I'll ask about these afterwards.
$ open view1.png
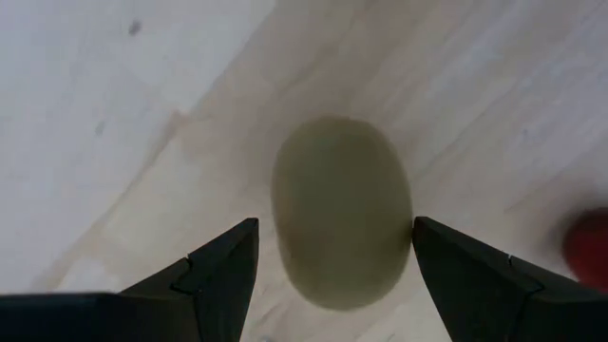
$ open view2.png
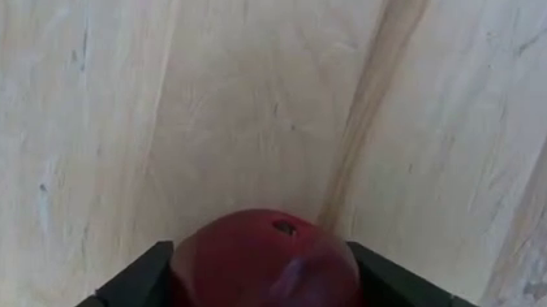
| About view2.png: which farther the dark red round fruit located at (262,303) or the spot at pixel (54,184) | The spot at pixel (54,184). |
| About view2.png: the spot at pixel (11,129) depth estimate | 10.4 cm. |
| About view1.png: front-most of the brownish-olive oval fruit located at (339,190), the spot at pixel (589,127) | The brownish-olive oval fruit located at (339,190). |
